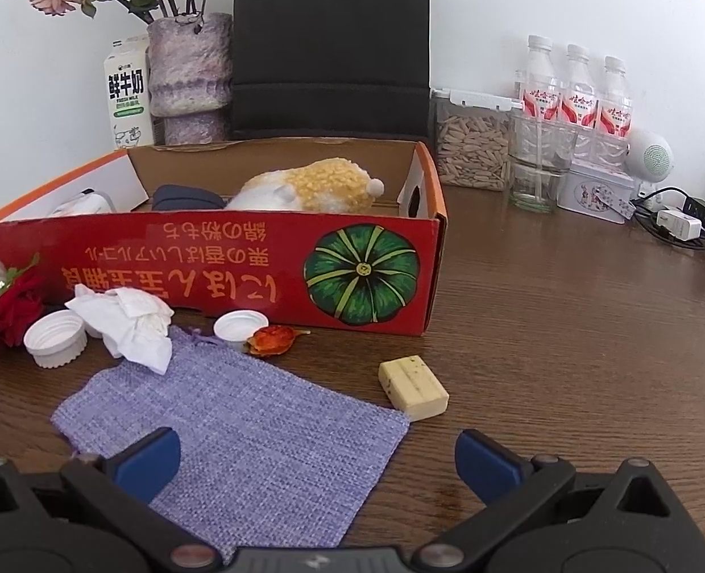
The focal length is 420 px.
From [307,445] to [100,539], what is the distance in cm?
11.7

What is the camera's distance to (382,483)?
15.0 centimetres

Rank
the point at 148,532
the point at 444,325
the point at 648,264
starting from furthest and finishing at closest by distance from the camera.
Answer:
the point at 648,264, the point at 444,325, the point at 148,532

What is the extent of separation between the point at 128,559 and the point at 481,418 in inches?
6.55

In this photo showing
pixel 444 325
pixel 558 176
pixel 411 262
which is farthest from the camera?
pixel 558 176

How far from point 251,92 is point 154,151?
15.8 cm

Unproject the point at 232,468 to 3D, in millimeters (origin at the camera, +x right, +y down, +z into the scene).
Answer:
(-46, 69, 147)

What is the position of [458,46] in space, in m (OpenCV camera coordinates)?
(0.158, -0.350, 0.530)

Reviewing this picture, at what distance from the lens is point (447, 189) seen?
1.684 feet

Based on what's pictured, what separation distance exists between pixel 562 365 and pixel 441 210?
11.1cm

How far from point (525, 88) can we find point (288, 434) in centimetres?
53.7

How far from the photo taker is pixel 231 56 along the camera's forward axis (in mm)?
518

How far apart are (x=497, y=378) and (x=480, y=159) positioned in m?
0.38

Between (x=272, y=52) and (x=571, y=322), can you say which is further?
(x=272, y=52)

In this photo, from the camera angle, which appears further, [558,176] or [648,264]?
[558,176]

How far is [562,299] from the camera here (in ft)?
0.93

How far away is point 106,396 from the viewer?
6.63 inches

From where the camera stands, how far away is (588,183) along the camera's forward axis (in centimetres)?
46.4

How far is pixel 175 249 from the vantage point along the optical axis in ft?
0.71

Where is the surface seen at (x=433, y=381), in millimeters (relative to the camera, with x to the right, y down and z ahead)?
(37, 42, 186)

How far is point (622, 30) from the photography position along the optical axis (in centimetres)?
45.7

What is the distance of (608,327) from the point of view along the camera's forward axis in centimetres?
25.4

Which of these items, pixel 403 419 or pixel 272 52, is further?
pixel 272 52
